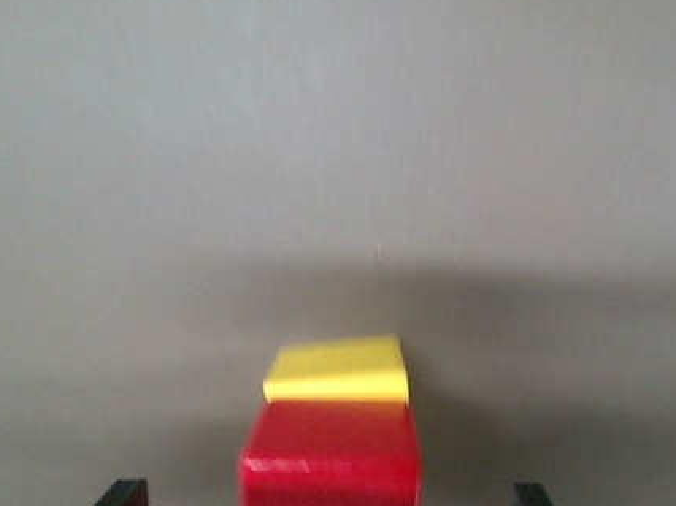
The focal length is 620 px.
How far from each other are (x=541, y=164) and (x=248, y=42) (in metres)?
0.124

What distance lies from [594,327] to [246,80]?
173mm

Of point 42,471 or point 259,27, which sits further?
point 42,471

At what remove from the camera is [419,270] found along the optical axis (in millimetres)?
251

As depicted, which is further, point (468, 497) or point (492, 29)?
point (468, 497)

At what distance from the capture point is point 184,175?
0.248 metres

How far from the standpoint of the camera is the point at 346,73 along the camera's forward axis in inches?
9.46

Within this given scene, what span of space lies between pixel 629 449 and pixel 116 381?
22.2cm

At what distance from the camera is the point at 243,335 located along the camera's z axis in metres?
0.257

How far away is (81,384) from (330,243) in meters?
0.121

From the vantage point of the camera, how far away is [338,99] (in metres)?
0.242

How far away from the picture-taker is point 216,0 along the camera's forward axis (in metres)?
0.238

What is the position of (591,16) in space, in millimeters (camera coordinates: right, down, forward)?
(97, -91, 232)

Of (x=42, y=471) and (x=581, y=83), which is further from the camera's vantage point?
(x=42, y=471)

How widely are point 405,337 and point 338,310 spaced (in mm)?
30

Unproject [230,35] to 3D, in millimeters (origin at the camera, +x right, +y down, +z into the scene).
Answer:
(-41, -84, 240)

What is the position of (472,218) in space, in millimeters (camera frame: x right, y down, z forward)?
(54, -14, 247)

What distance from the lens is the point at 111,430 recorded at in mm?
266

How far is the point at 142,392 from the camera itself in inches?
10.34

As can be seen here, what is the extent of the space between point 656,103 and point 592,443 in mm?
144

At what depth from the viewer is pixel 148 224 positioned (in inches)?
9.91
